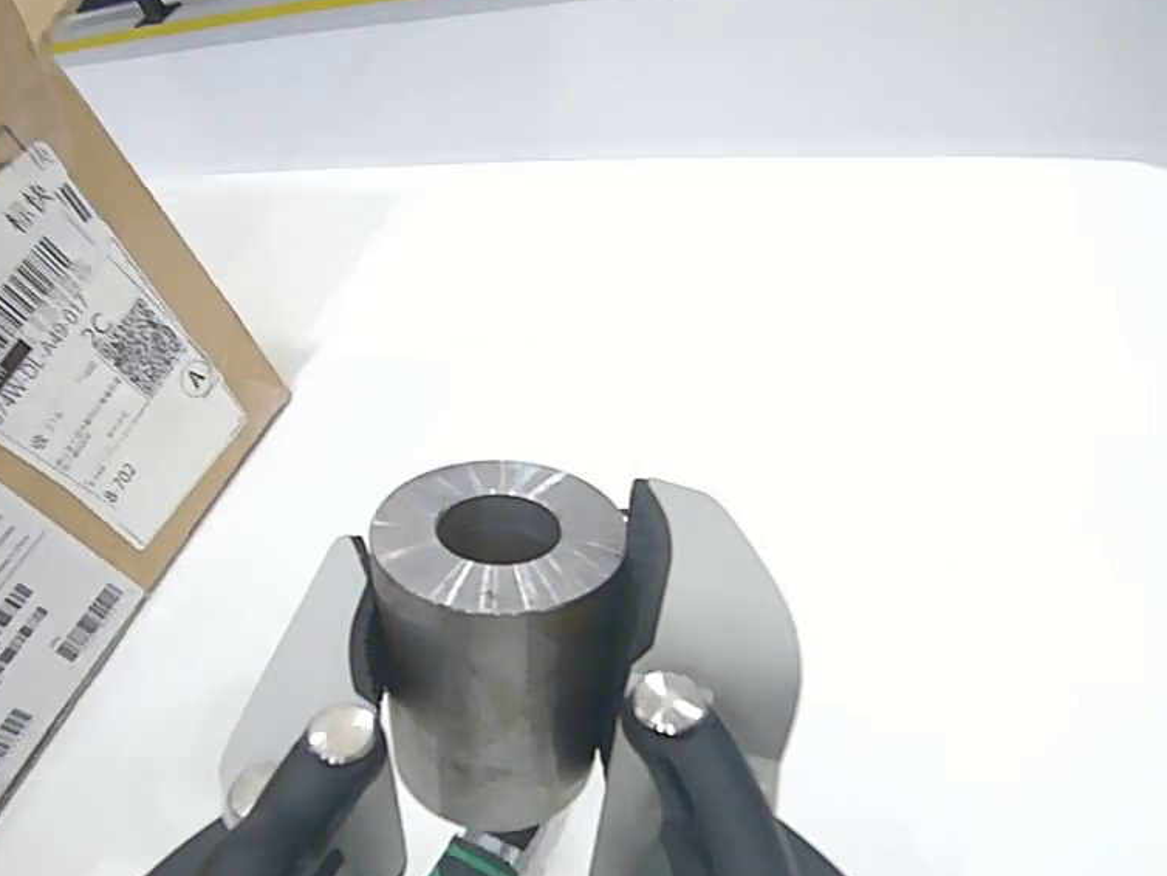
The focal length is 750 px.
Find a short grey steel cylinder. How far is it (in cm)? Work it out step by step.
Pixel: (469, 732)
Edges: (497, 461), (497, 830)
Size in pixels = 830 - 461 = 369 px
True size ≈ 5.6 cm
Distance = focal length × true size / size in pixels = 750 × 5.6 / 369 = 11.4 cm
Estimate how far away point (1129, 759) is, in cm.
19.2
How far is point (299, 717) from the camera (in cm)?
9.4
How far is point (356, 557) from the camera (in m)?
0.114
